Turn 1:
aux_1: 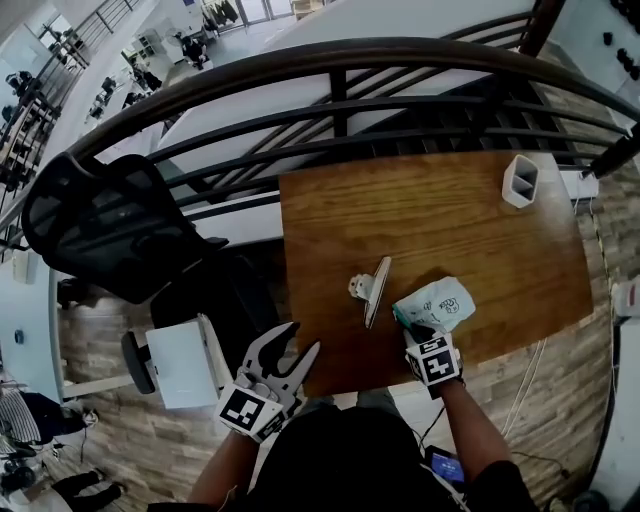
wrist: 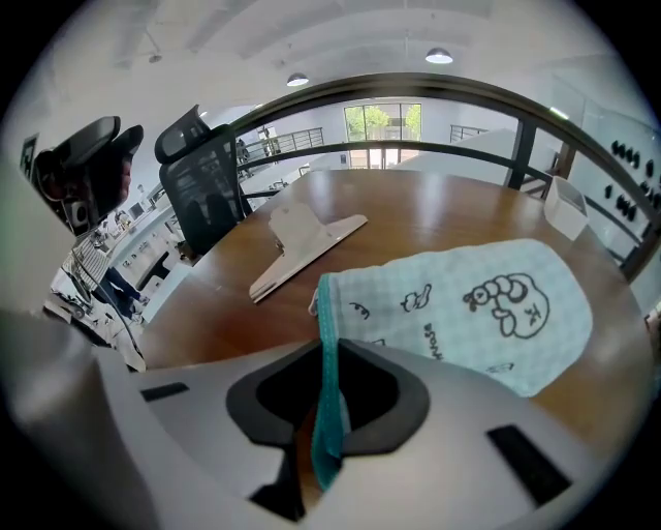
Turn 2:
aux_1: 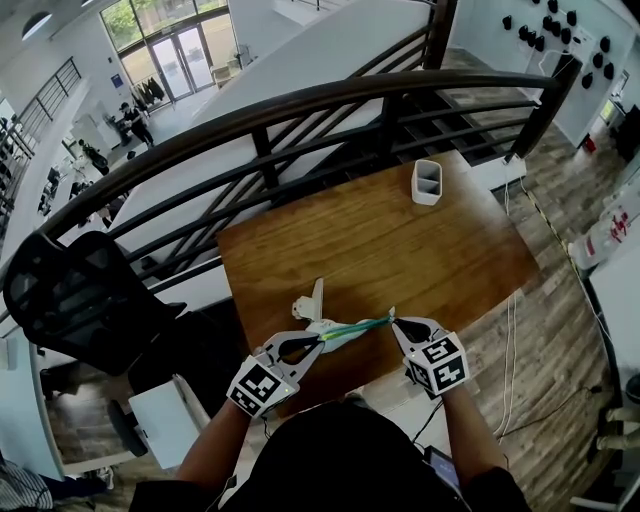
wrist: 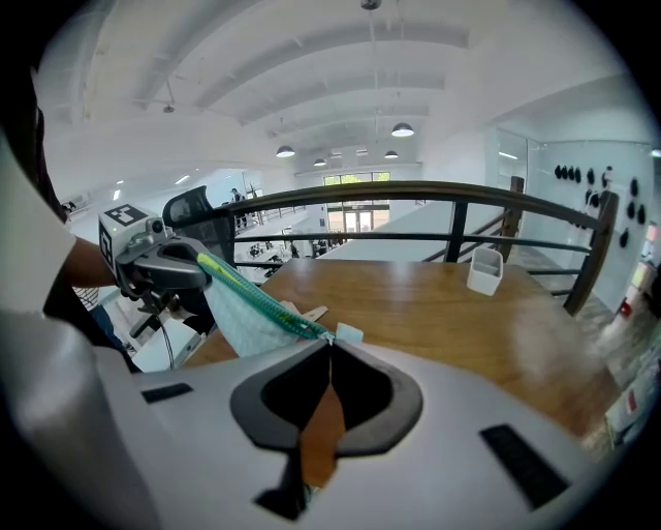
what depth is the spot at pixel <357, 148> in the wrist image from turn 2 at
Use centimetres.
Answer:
approximately 519.8 cm
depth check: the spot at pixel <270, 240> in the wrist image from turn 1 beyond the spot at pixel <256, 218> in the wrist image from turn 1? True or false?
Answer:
false
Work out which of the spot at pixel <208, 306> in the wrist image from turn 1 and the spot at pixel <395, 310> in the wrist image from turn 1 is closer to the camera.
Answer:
the spot at pixel <395, 310> in the wrist image from turn 1
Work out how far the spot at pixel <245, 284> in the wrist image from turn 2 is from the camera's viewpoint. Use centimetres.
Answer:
approximately 14.8 cm
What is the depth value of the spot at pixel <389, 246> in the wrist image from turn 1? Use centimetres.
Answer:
approximately 17.7 cm
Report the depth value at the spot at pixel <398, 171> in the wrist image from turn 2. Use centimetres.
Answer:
approximately 569.4 cm
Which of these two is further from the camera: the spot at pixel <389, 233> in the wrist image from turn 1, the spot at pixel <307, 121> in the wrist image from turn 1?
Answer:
the spot at pixel <307, 121> in the wrist image from turn 1
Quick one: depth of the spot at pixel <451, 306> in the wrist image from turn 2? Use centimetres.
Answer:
approximately 31.9 cm
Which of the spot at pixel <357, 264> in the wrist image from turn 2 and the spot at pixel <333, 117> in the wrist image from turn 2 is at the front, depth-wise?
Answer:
the spot at pixel <357, 264> in the wrist image from turn 2
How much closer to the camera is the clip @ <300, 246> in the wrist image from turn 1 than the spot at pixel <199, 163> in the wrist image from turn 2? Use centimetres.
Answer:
295.7 cm
